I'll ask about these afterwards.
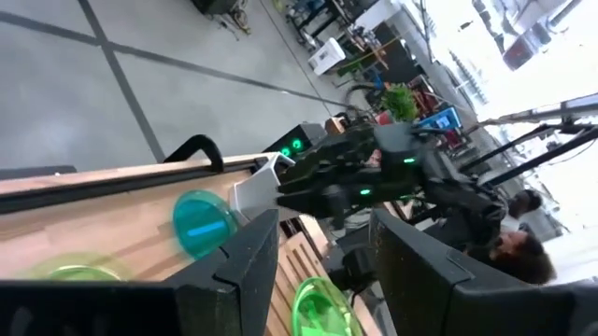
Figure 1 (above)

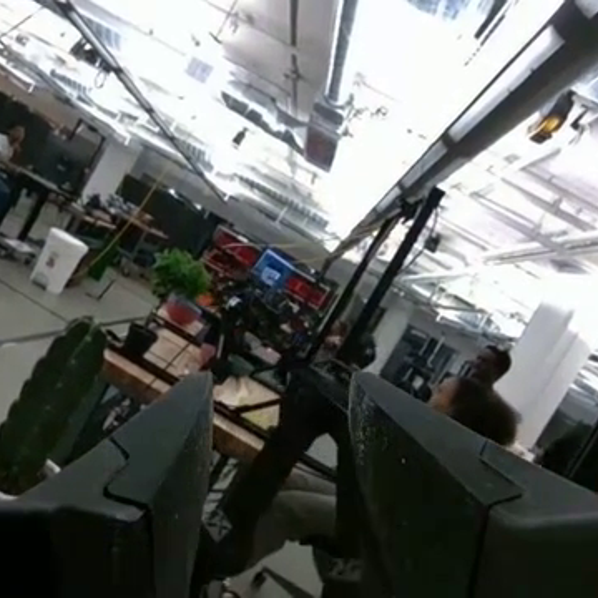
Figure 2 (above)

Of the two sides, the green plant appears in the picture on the left.
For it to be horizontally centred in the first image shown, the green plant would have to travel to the left.
